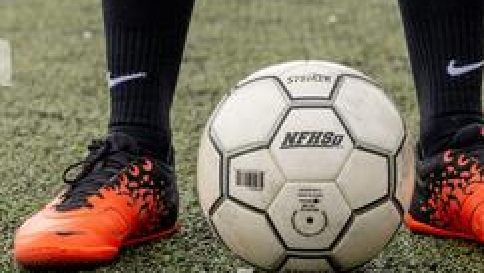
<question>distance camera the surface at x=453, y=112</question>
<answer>roughly 67.7 inches</answer>
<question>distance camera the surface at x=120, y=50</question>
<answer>roughly 67.2 inches</answer>
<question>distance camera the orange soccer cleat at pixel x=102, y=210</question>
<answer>roughly 64.8 inches</answer>
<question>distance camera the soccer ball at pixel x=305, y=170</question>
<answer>roughly 59.3 inches</answer>
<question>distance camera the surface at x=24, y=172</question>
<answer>roughly 75.6 inches</answer>
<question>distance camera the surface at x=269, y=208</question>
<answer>roughly 59.7 inches</answer>
